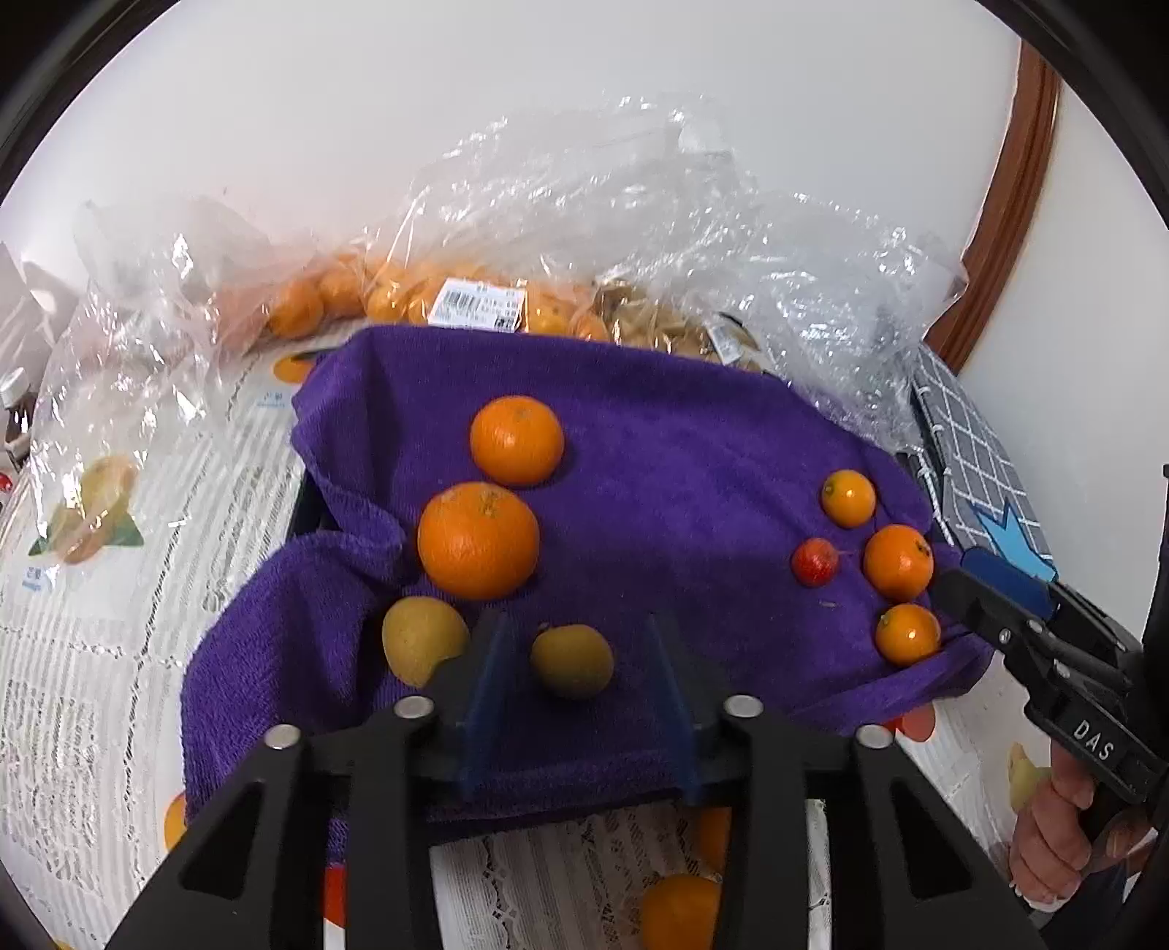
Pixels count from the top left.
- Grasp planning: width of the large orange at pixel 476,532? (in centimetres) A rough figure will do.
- Something like 4 centimetres.
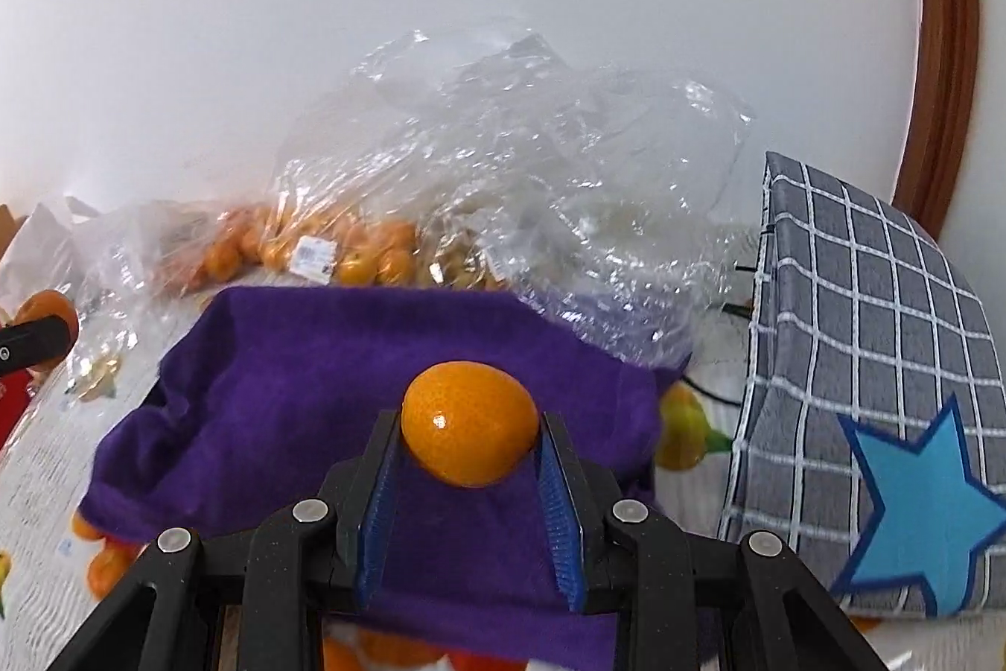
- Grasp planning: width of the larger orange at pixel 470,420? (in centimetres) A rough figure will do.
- Something like 3 centimetres.
